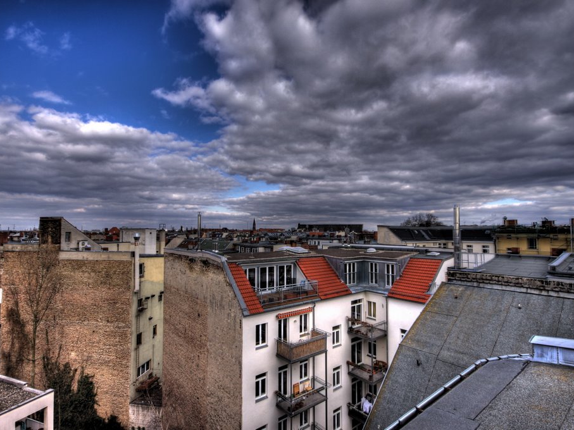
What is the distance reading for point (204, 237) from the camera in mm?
62051

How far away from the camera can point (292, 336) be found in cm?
1595

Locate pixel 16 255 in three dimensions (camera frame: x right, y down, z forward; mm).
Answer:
(-22165, 3343, 23365)

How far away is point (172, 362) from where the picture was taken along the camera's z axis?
2003 cm

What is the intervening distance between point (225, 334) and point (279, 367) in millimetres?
3343

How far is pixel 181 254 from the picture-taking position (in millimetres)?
19568

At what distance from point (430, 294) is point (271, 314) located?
9.00 meters

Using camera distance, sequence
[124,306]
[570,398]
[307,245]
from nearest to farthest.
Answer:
[570,398]
[124,306]
[307,245]

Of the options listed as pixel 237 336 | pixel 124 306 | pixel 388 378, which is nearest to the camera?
pixel 388 378

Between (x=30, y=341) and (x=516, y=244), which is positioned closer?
(x=30, y=341)

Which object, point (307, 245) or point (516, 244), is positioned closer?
point (307, 245)

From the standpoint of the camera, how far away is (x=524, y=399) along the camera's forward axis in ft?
17.7

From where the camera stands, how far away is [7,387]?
15.1m

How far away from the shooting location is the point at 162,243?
34435 millimetres

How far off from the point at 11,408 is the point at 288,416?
13.1m

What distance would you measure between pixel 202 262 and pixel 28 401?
33.6 feet

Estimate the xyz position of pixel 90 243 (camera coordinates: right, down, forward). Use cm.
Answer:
(-1999, 299, 2923)

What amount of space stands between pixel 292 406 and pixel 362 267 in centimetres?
1043

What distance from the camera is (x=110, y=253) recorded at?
22.4 metres

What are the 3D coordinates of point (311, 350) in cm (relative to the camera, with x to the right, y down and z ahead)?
(129, 718, 1551)

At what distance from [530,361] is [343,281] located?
13031mm

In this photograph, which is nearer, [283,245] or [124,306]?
[124,306]

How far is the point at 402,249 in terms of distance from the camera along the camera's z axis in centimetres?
2737
